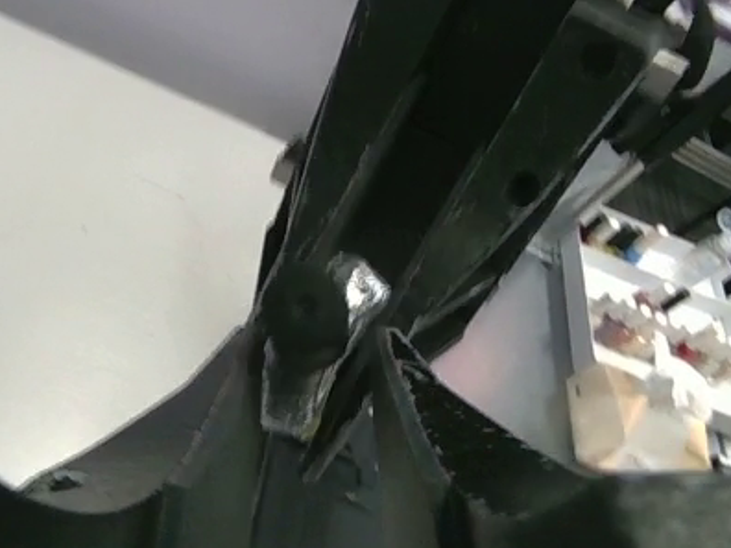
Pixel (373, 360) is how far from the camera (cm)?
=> 13.7 cm.
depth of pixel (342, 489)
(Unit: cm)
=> 62.6 cm.
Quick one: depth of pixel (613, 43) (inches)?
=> 6.4 in.
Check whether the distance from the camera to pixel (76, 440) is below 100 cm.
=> Yes.
